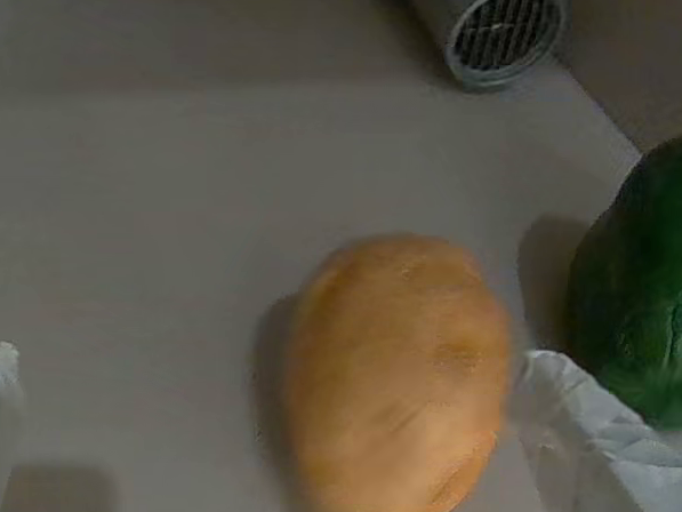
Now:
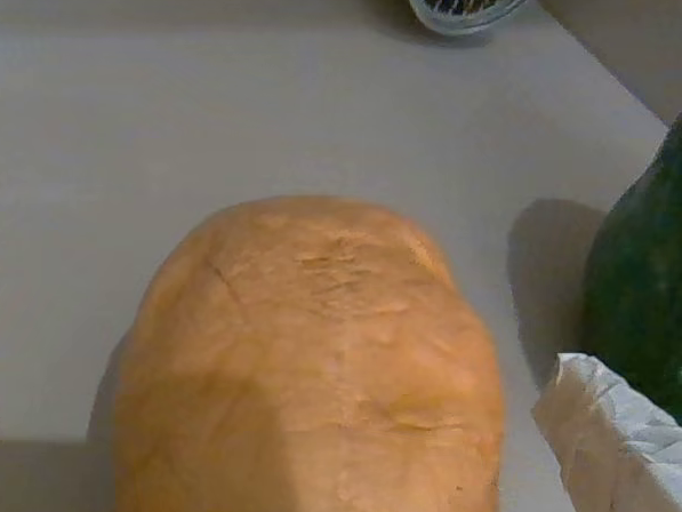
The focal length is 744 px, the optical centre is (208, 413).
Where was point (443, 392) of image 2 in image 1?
[477, 344]
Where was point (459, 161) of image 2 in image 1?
[485, 185]
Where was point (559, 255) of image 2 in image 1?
[555, 257]
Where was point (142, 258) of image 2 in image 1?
[264, 259]
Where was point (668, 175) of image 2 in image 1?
[619, 212]
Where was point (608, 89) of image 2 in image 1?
[600, 125]
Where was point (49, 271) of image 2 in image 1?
[203, 268]
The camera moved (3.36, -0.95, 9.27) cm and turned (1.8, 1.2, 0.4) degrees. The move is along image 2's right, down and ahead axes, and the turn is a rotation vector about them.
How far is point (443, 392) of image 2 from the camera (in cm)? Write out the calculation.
Match in image 1: (477, 344)
Lens distortion: small
With the camera's turn undone = (477, 344) rotated by (-1.8, -1.2, -0.4) degrees = (458, 366)
Disparity in y = 366 - 392 = -26 px
Pixels from centre = 366 - 413 = -47 px
Depth = (focal length * move down - pixels from centre * move ahead) / disparity = (744 * (-0.95) - (-47) * 9.27) / (-26) = (-706.8 - (-435.69)) / (-26) = -271.11 / (-26) = 10.4 cm
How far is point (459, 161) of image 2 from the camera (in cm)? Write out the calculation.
Match in image 1: (485, 185)
Lens distortion: small
With the camera's turn undone = (485, 185) rotated by (-1.8, -1.2, -0.4) degrees = (463, 210)
Disparity in y = 210 - 161 = 49 px
Pixels from centre = 210 - 413 = -203 px
Depth = (focal length * move down - pixels from centre * move ahead) / disparity = (744 * (-0.95) - (-203) * 9.27) / 49 = (-706.8 - (-1881.81)) / 49 = 1175.01 / 49 = 24.0 cm
